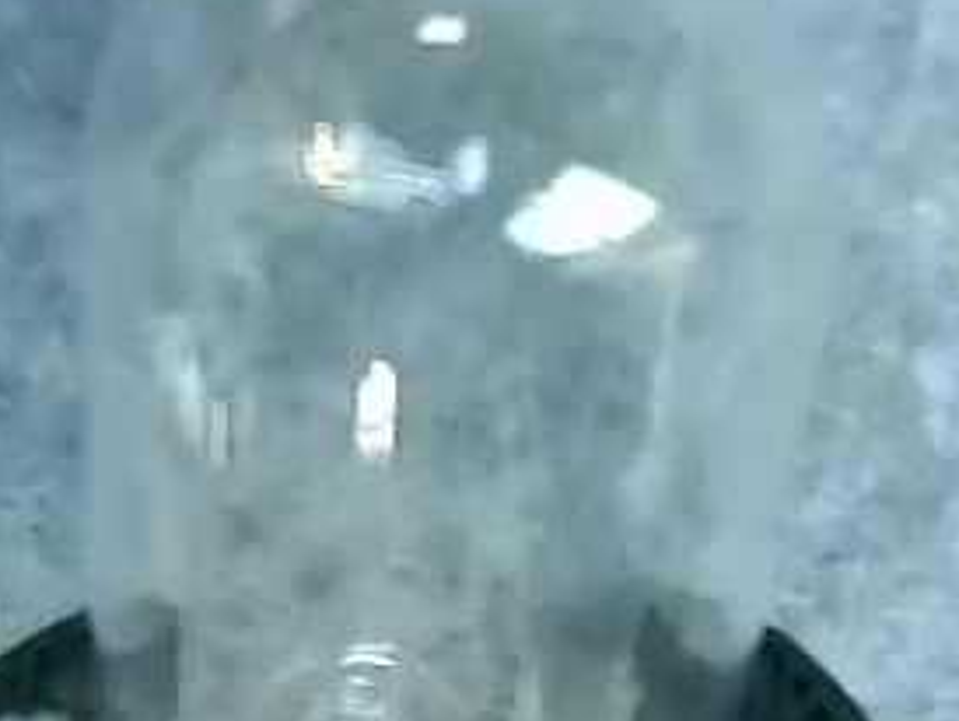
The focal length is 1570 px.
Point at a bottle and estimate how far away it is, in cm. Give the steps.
Pixel: (463, 215)
Edges: (89, 348), (813, 348)
Size in pixels = 813 - 89 = 724 px
Real size ≈ 5.2 cm
Depth = focal length * real size / size in pixels = 1570 * 5.2 / 724 = 11.3 cm
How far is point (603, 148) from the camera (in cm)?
10.1
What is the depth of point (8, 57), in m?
0.106
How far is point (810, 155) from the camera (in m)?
0.105
